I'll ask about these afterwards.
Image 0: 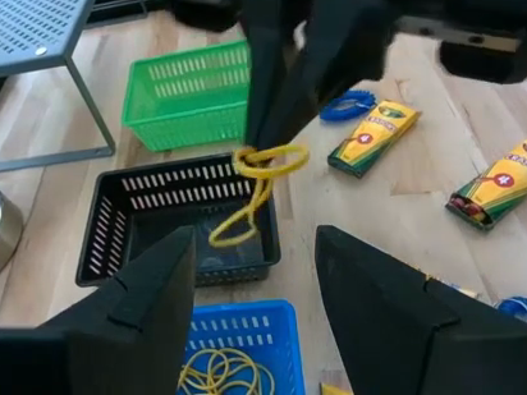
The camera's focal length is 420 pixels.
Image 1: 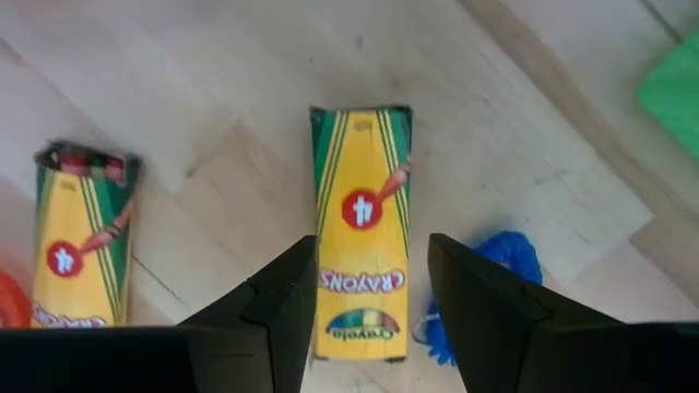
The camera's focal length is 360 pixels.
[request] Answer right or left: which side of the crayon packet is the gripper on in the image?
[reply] right
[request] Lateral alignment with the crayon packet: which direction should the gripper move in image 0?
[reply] right
